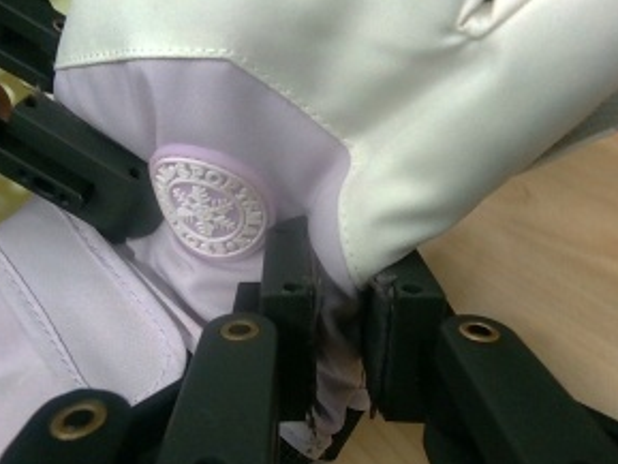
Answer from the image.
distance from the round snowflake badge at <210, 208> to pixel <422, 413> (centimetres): 5.6
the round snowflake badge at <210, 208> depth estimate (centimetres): 9.4
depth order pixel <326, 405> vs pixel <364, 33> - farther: pixel <326, 405>
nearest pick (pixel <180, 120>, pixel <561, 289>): pixel <180, 120>
